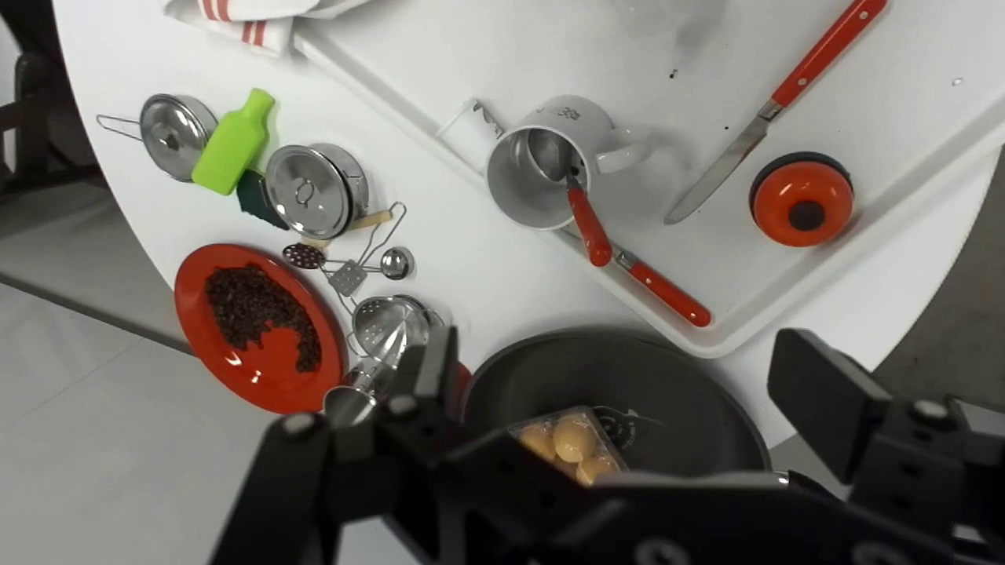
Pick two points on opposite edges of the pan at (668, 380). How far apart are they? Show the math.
Physical size ≈ 26.4 cm
Edges: (482, 365), (755, 427)
Size in the image = sqrt((755 - 482)^2 + (427 - 365)^2) = 280 px
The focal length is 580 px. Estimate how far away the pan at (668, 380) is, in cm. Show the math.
Distance = focal length * physical size / size in the image = 580 * 26.4 / 280 = 54.7 cm
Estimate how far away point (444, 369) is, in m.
0.132
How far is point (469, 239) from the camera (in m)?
0.590
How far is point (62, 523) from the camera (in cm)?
86.4
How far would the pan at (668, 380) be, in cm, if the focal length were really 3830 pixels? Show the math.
Distance = focal length * physical size / size in the image = 3830 * 26.4 / 280 = 361.1 cm
